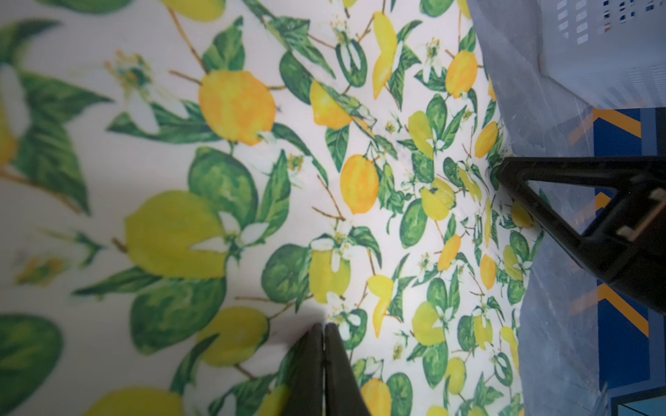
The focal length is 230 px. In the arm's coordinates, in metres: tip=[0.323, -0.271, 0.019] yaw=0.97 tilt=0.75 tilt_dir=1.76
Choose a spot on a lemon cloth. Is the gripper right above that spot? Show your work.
Lemon cloth: pixel (250, 156)
Going straight down, the gripper lands at: (323, 338)
Gap right in the image ≈ -0.031 m
Gap up in the image ≈ 0.065 m
Image right, in the arm's axes = (cos(yaw), sin(yaw)) = (cos(0.97), sin(0.97)) = (0.565, 0.825)
Image up, in the arm's axes = (-sin(yaw), cos(yaw)) = (-0.825, 0.565)
Move = gap right · image right + gap up · image up = -0.031 · (0.565, 0.825) + 0.065 · (-0.825, 0.565) = (-0.071, 0.011) m
Goal = tip + move = (0.323, -0.271) + (-0.071, 0.011) = (0.252, -0.260) m
Length of the move = √((-0.071)² + 0.011²) = 0.072 m
Lined up (within 0.02 m)? 0.072 ≥ 0.02, so no
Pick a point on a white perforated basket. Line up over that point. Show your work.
White perforated basket: pixel (586, 62)
Going straight down, the gripper lands at: (323, 338)
Gap right in the image ≈ 0.289 m
Gap up in the image ≈ 0.187 m
Image right, in the arm's axes = (cos(yaw), sin(yaw)) = (cos(0.97), sin(0.97)) = (0.565, 0.825)
Image up, in the arm's axes = (-sin(yaw), cos(yaw)) = (-0.825, 0.565)
Move = gap right · image right + gap up · image up = 0.289 · (0.565, 0.825) + 0.187 · (-0.825, 0.565) = (0.009, 0.344) m
Goal = tip + move = (0.323, -0.271) + (0.009, 0.344) = (0.332, 0.073) m
Length of the move = √(0.009² + 0.344²) = 0.344 m
Lined up to begin with (within 0.02 m)? 0.344 ≥ 0.02, so no
